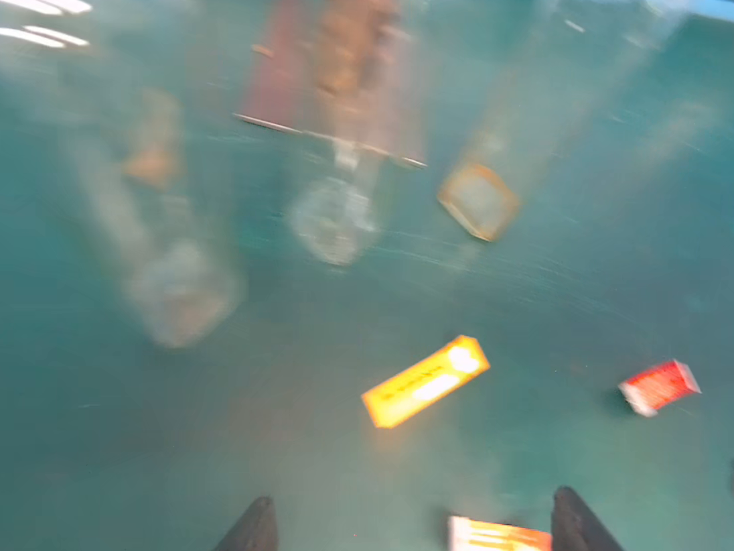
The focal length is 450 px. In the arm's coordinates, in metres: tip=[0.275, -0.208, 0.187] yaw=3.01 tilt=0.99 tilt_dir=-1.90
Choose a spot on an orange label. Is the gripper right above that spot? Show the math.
Orange label: pixel (392, 401)
Spot straight below the gripper: (318, 504)
Offset right in the image: about 0.040 m
Offset up in the image: about 0.052 m
Image right, in the arm's axes = (cos(yaw), sin(yaw)) = (cos(3.01), sin(3.01)) = (-0.991, 0.131)
Image up, in the arm's axes = (-sin(yaw), cos(yaw)) = (-0.131, -0.991)
Move = offset right * image right + offset up * image up = 0.040 * (-0.991, 0.131) + 0.052 * (-0.131, -0.991) = (-0.046, -0.046) m
Target = tip + move = (0.275, -0.208) + (-0.046, -0.046) = (0.229, -0.254) m
Length of the move = sqrt((-0.046)^2 + (-0.046)^2) = 0.065 m
Lined up (within 0.02 m)? 0.065 >= 0.02, so no
